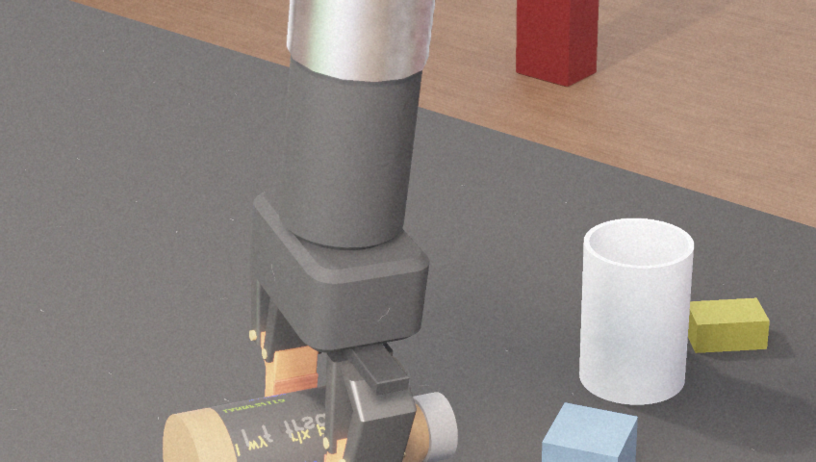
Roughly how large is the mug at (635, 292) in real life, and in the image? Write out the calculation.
Real span ≈ 11.3 cm
Edges: (628, 403), (640, 219)
Apparent span = √((640 - 628)² + (403 - 219)²) = 184 px
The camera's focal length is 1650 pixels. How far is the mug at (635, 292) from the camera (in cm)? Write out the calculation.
Distance from the camera = focal length × real span / apparent span = 1650 × 11.3 / 184 = 101.3 cm
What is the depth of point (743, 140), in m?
3.359
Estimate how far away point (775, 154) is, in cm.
329.2
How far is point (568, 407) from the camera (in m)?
0.916
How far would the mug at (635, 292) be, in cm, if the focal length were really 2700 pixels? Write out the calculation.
Distance from the camera = focal length × real span / apparent span = 2700 × 11.3 / 184 = 165.8 cm
